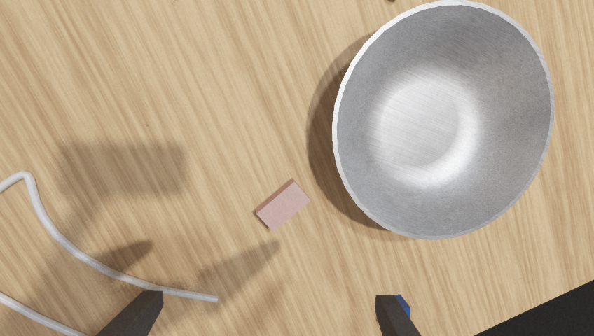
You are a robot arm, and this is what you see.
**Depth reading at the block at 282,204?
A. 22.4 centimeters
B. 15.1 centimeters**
A

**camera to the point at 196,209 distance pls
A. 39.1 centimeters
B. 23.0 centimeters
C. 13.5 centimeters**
B

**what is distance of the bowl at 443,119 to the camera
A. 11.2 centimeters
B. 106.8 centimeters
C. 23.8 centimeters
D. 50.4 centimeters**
C

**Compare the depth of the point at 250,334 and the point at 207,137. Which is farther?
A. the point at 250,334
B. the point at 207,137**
A

